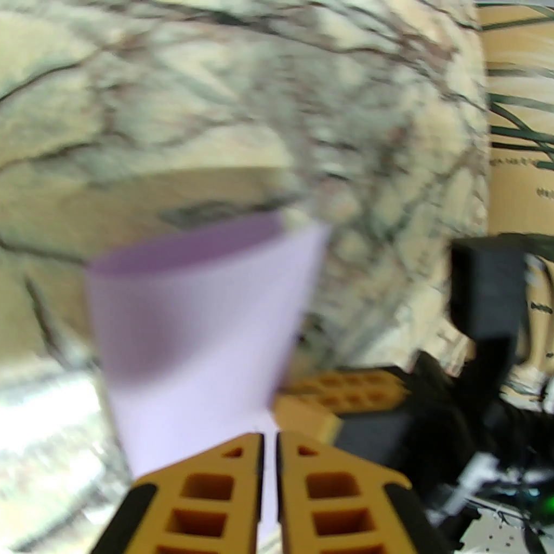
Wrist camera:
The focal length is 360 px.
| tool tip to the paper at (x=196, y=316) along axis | 48 millimeters |
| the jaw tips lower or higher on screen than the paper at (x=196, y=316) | lower |
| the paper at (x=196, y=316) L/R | left |
